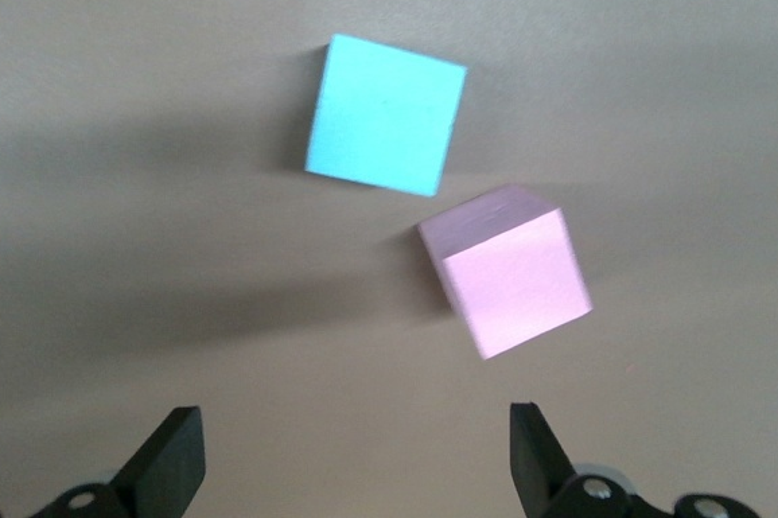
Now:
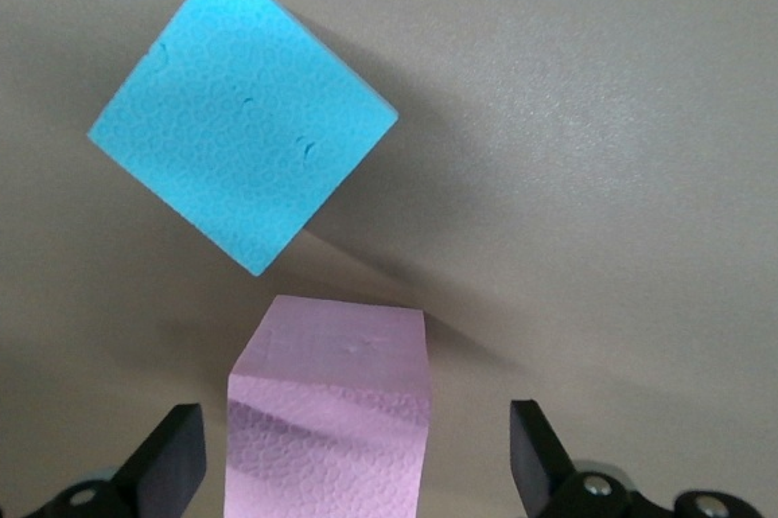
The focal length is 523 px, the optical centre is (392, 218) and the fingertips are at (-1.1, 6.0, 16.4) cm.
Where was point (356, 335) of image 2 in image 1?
[488, 211]
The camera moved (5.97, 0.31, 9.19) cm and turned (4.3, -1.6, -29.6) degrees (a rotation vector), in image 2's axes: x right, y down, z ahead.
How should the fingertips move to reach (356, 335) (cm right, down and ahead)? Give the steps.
Match in image 1: (488, 211)
Lens distortion: small
Corrected for the turn = (488, 211) rotated by (-4.3, 1.6, 29.6) degrees = (484, 301)
Shift in x = 484 − 356 = 128 px
Pixels from centre = 484 − 392 = 92 px
Depth = (focal length × move right − pixels from centre × move ahead) ÷ shift = (523 × 5.97 − 92 × 9.19) ÷ 128 = (3122.31 − 845.48) ÷ 128 = 2276.83 ÷ 128 = 17.8 cm
Right of the camera = (x − centre x) × depth ÷ focal length = (356 − 392) × 17.8 ÷ 523 = -1.2 cm
Down from the camera = (y − centre y) × depth ÷ focal length = (335 − 218) × 17.8 ÷ 523 = 4.0 cm
From the fingertips = (right, down, depth) − fingertips = (-1.2, 4.0, 17.8) − (-1.1, 6.0, 16.4) = (-0.1, -2.0, 1.4) cm
Is that point where the fingertips would close? no
